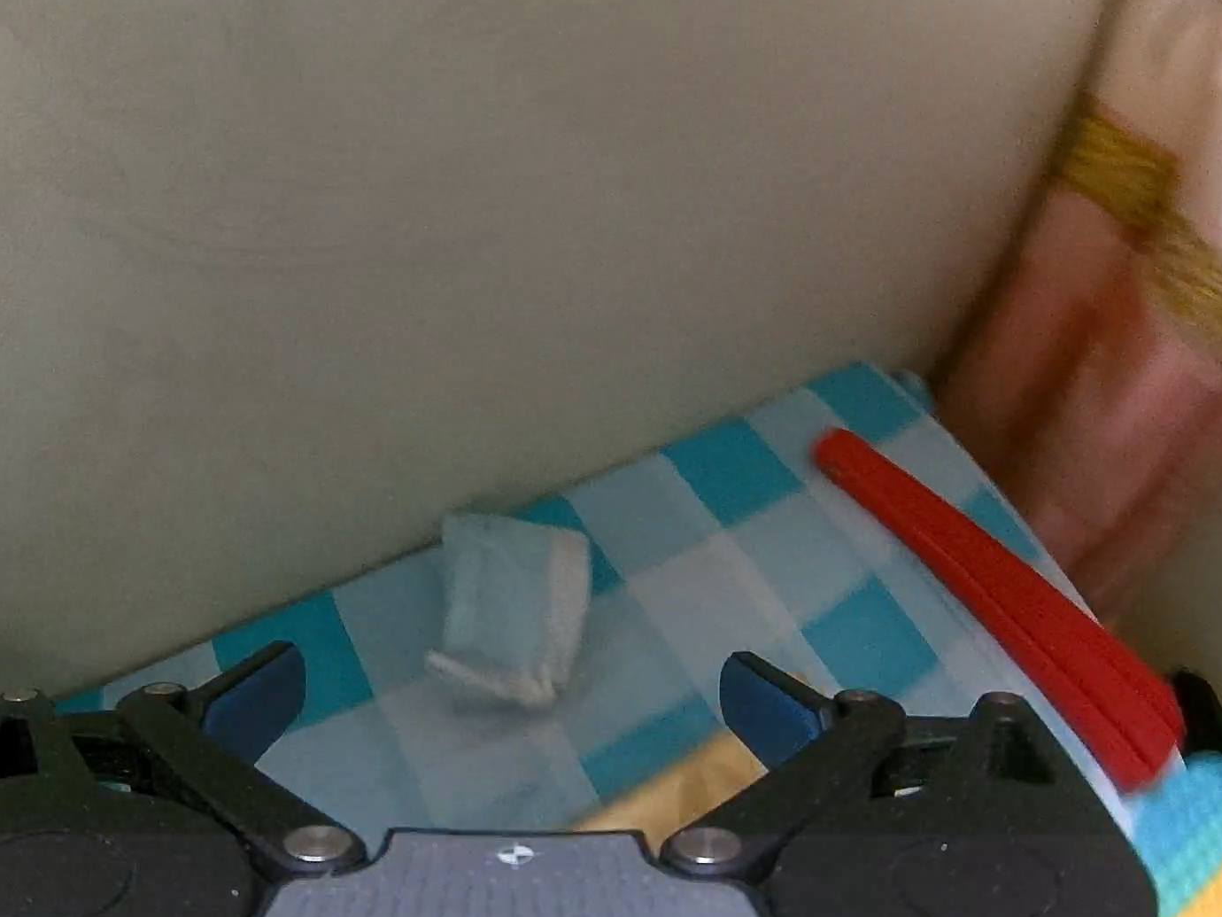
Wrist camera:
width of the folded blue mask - 0.05 m
